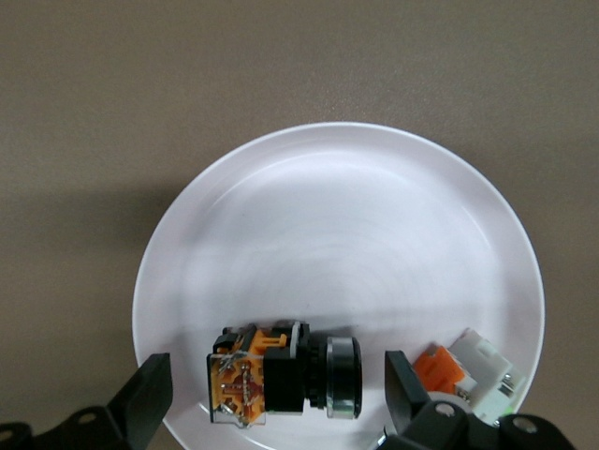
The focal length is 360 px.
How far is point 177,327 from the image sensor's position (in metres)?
0.175

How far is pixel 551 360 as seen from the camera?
0.185 meters

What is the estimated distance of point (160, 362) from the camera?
0.140m

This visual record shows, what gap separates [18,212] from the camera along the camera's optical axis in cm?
17.3

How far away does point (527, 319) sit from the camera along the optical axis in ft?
0.540

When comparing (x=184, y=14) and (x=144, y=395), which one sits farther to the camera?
(x=184, y=14)

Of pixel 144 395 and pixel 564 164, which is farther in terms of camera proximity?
pixel 564 164

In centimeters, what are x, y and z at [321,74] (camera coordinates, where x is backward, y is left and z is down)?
(-16.3, -0.9, -6.9)

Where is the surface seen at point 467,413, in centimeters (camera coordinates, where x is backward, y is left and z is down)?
(-10.4, -4.8, 5.4)

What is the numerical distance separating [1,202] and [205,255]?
10.1 centimetres

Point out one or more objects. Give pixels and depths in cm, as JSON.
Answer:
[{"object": "orange switch", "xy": [285, 375], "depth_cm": 15.3}, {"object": "pink plate", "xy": [337, 234], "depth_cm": 17.2}]

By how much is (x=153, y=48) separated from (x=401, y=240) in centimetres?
14.3

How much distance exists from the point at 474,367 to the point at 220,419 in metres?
0.114

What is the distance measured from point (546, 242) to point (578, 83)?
7.4 centimetres

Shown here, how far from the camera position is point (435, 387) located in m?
0.161

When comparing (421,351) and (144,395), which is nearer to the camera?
(144,395)

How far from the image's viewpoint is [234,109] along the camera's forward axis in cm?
16.6

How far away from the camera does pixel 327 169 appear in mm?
165
